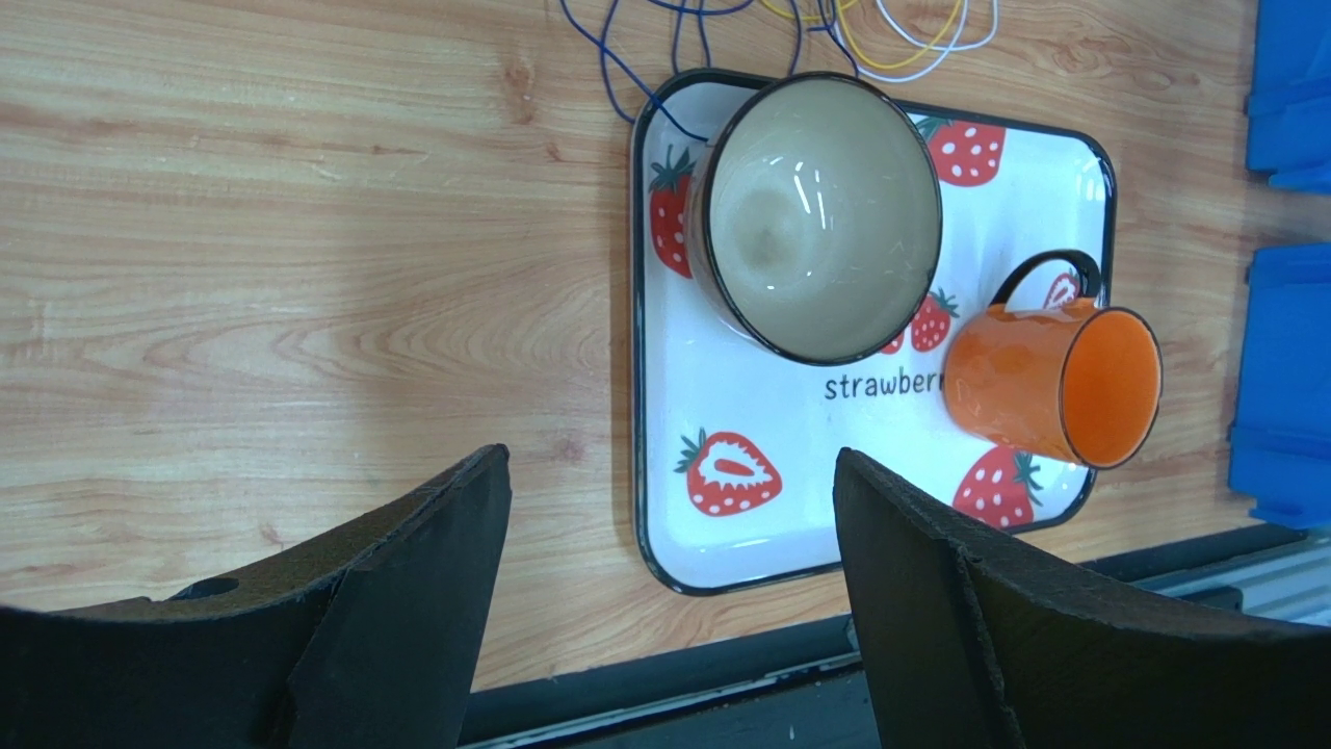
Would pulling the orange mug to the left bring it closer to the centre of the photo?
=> yes
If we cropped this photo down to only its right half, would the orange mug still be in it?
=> yes
